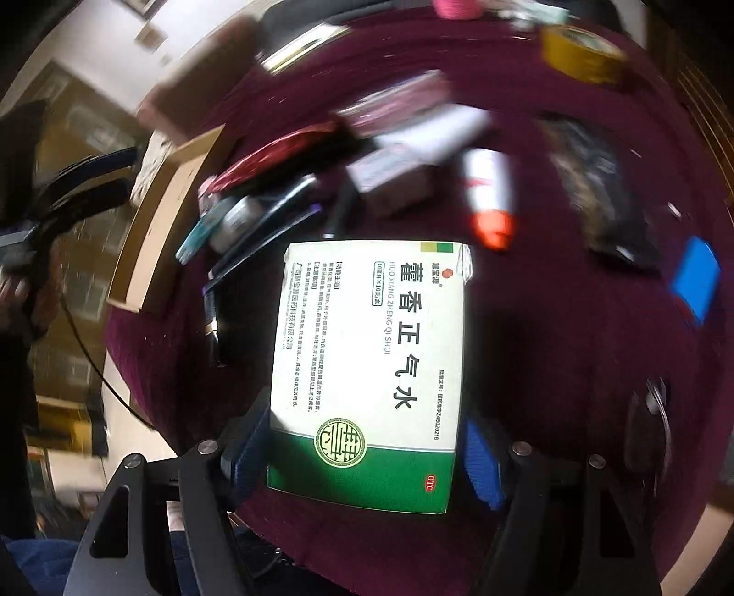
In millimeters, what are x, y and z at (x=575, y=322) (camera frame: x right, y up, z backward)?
(132, -4, -138)

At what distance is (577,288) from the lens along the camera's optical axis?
5.57 inches

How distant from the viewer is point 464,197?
18.7cm

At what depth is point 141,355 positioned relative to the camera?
0.308 meters

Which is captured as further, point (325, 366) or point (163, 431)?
point (163, 431)

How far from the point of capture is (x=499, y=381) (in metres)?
0.150

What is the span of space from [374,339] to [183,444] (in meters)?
0.273

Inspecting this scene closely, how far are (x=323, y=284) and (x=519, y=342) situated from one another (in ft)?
0.398

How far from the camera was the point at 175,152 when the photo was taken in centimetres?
38.1

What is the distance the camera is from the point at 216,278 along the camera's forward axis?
253 millimetres

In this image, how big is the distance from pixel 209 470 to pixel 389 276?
0.292 ft

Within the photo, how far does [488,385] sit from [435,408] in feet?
0.266

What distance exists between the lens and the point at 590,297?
0.136 metres

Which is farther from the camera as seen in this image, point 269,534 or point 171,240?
point 171,240

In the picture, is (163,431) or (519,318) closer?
(519,318)

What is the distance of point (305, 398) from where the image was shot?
0.098m

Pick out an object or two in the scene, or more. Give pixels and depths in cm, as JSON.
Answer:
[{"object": "medicine box", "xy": [367, 367], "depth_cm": 9.7}, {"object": "cardboard tray", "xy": [161, 229], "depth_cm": 36.7}]

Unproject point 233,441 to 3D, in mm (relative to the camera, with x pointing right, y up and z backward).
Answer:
(-41, -40, -77)
